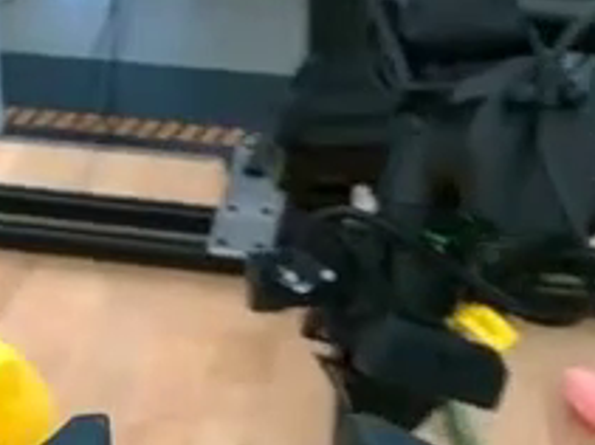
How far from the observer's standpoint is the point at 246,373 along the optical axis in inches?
26.15

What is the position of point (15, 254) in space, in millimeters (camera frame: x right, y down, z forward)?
(-243, 27, 761)

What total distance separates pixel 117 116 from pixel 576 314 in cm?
219.8

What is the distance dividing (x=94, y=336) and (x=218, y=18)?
2908 mm

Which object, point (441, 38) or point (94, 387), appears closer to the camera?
point (441, 38)

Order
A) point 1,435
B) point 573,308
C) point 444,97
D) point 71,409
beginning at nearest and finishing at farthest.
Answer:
point 1,435, point 444,97, point 71,409, point 573,308

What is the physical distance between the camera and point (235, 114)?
2.823 meters

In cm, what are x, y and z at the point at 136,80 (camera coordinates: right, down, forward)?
(-53.0, -46.0, 298.0)

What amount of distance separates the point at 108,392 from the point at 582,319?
1.232ft

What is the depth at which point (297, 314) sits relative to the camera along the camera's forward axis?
729mm

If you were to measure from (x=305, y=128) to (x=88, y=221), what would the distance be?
0.231 m

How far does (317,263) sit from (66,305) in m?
0.312

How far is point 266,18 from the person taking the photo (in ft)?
11.523

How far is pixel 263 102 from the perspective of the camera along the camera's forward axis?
2913 millimetres

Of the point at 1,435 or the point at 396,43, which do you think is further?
the point at 396,43

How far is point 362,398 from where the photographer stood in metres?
0.476

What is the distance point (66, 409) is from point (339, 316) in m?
0.235

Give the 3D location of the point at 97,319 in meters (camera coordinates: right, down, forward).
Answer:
(-0.157, 0.076, 0.698)

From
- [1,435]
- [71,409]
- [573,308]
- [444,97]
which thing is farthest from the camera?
[573,308]

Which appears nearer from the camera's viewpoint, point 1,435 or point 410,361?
point 1,435

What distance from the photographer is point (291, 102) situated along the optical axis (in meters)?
0.690

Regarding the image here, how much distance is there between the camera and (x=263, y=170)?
853mm

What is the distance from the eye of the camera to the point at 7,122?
8.912 ft
